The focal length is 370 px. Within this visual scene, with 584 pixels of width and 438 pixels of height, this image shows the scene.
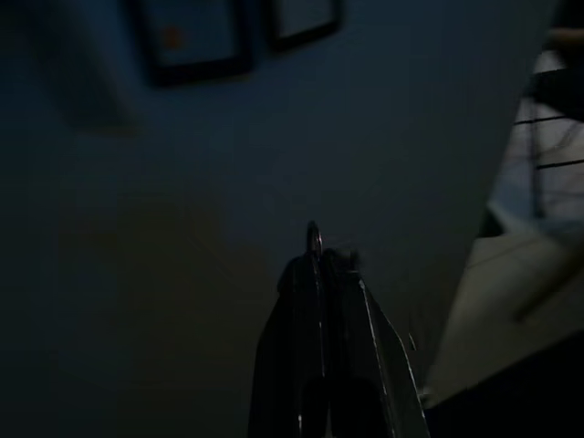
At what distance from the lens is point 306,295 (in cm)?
8.4

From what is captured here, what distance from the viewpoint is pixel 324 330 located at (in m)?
0.076

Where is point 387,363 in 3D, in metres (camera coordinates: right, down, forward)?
(0.018, 0.028, 0.069)

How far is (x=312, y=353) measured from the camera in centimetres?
7.0

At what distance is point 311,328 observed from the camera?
7.5 centimetres

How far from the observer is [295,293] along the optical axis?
8.5 cm

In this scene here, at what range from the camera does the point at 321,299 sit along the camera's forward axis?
0.083m

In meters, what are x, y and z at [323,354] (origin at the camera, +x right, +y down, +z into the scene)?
(0.006, 0.026, 0.070)

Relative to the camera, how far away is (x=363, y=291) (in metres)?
0.083

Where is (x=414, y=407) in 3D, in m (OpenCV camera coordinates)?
(0.022, 0.034, 0.064)

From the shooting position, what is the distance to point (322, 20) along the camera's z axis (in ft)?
0.796

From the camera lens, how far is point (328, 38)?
25.2cm
